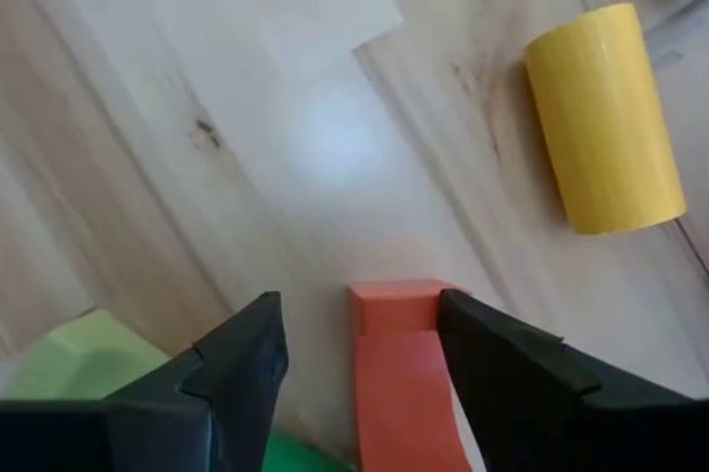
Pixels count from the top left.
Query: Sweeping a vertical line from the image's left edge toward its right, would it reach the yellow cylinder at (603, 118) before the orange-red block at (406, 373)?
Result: No
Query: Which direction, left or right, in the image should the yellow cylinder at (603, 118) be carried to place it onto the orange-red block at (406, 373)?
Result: Left
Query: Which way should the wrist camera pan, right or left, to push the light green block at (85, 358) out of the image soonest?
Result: Right
